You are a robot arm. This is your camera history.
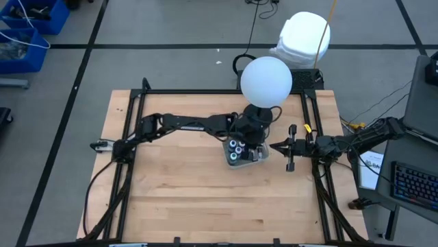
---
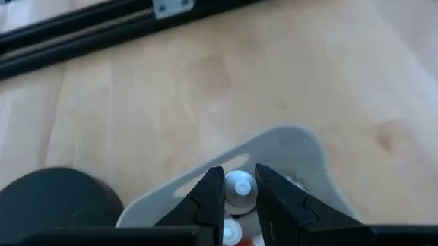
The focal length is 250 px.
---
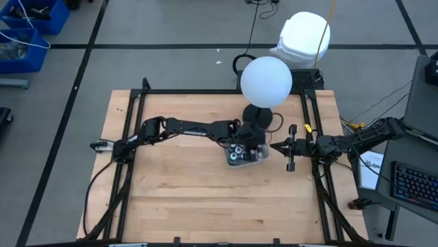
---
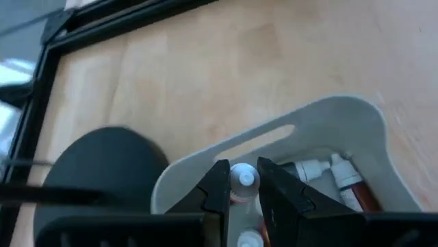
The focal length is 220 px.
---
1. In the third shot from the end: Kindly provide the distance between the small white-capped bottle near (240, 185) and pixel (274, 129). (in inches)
About 2.7 inches.
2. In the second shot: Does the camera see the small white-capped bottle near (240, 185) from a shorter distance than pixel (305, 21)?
Yes.
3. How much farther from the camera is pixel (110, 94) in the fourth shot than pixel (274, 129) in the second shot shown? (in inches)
5.6 inches.
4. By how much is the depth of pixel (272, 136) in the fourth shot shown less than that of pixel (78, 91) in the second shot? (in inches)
4.2 inches.
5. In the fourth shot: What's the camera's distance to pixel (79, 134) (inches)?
About 11.4 inches.
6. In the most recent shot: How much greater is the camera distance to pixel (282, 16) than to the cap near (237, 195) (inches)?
About 6.1 inches.
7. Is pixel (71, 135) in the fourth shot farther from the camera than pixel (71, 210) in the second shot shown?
Yes.
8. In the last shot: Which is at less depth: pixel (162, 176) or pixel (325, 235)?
Pixel (325, 235).
